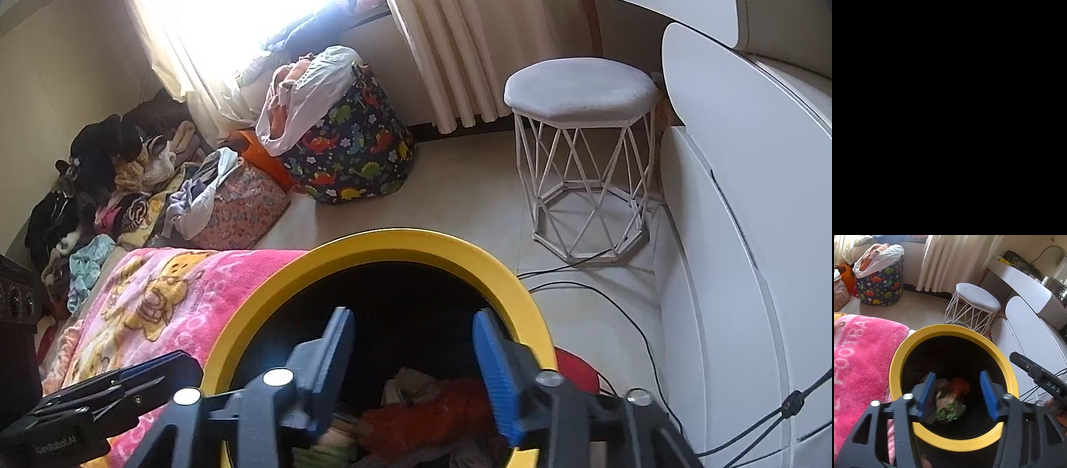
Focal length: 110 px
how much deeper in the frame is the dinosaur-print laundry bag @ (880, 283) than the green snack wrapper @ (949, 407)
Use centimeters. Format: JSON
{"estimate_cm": 40.2}

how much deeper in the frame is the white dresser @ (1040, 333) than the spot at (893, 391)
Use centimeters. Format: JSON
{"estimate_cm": 24.4}

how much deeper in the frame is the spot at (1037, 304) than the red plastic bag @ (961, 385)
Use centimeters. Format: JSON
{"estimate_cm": 5.6}

